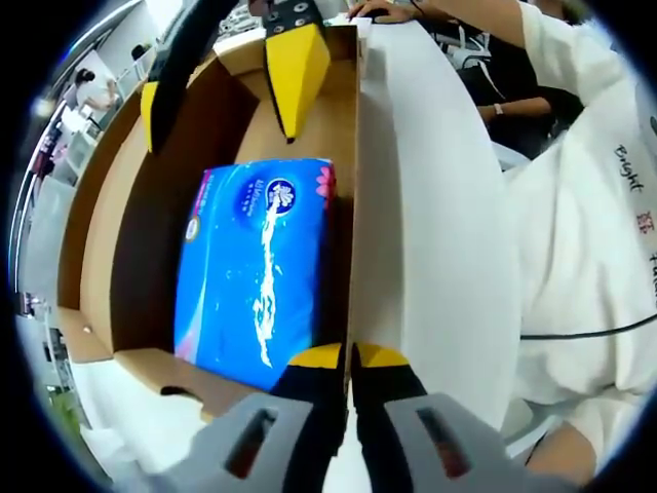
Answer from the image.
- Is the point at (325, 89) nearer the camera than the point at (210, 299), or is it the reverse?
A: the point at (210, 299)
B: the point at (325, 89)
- A
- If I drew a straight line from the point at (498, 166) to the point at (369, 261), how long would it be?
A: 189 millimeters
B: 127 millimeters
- A
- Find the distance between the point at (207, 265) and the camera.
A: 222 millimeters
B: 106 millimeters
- B
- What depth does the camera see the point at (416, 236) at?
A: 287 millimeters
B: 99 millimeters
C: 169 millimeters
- C
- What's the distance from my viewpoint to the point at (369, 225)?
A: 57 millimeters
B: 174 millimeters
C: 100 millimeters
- B
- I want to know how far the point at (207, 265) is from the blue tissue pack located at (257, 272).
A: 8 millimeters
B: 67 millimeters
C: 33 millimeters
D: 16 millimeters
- C
